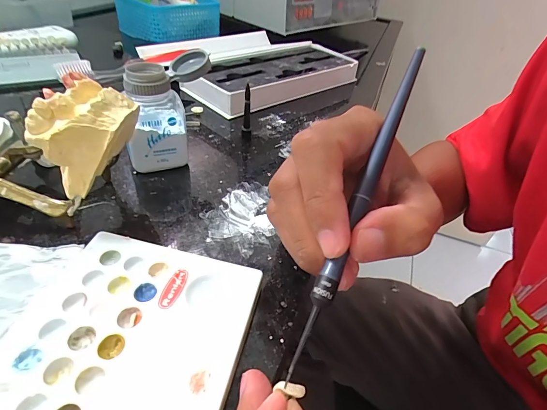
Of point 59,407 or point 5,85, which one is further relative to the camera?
point 5,85

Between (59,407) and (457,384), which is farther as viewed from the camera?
(457,384)

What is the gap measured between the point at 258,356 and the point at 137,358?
0.051m

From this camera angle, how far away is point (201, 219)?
21.4cm

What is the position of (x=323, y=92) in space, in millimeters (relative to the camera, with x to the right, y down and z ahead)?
(61, -138, 405)

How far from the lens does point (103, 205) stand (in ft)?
0.703

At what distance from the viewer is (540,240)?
0.251 meters

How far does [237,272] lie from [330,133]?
0.087 meters

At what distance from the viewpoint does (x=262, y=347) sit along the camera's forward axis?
0.155 m

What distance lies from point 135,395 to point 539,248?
11.26 inches

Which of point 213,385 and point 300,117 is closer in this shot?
point 213,385

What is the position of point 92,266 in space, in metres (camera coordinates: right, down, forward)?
(-0.091, 0.031, 0.167)

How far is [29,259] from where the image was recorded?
177mm

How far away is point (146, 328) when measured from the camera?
14.5 centimetres

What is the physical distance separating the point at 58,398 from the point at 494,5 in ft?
3.828

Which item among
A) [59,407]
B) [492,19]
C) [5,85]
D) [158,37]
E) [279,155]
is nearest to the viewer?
[59,407]

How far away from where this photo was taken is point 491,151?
29.6 centimetres

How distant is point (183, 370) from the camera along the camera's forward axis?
13.3 cm

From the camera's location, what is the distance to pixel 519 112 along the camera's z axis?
272 millimetres

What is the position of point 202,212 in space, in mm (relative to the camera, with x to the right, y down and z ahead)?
(-47, 5, 220)

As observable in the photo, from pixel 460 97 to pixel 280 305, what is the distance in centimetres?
106.3

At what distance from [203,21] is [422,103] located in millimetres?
712

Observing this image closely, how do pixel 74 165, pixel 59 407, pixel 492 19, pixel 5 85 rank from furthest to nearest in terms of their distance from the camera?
pixel 492 19 → pixel 5 85 → pixel 74 165 → pixel 59 407
